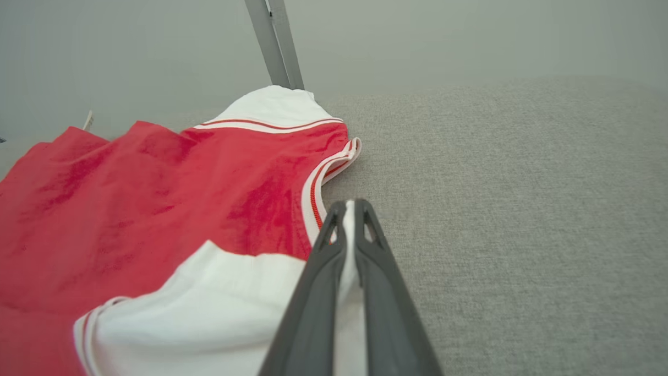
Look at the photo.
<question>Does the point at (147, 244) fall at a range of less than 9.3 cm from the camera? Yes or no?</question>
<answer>no</answer>
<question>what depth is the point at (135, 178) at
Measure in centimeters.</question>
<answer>21.8 cm</answer>
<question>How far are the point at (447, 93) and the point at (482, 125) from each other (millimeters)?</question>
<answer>77 mm</answer>
